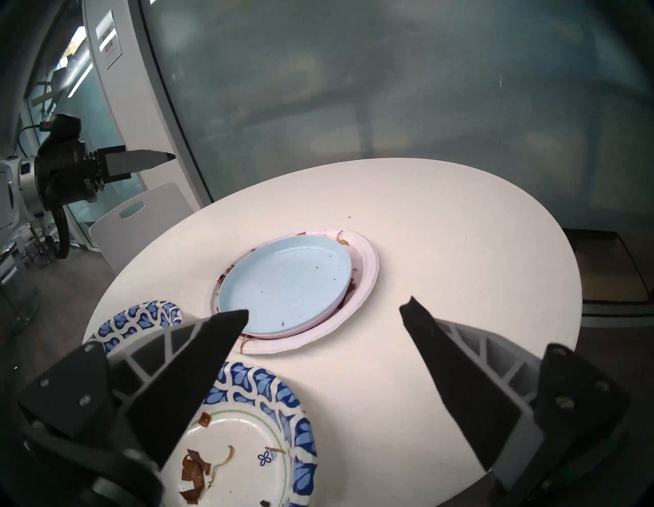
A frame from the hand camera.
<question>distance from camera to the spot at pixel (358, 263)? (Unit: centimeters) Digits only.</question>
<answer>35.5</answer>
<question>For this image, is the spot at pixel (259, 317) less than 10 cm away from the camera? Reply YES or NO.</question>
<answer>NO.</answer>
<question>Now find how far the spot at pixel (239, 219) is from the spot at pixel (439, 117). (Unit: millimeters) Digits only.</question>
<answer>676</answer>
